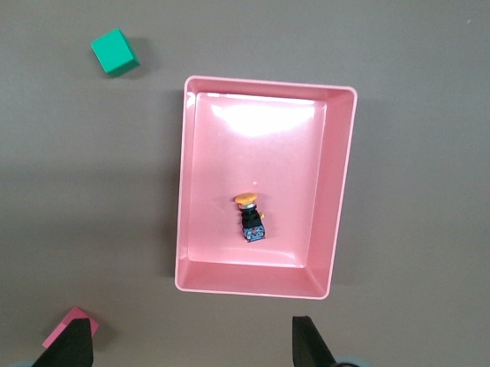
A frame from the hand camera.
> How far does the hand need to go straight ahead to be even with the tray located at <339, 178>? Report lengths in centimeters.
33.7 centimeters
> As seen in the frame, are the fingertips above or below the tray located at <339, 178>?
below
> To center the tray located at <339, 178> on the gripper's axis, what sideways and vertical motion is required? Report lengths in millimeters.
194 millimeters right / 49 millimeters up
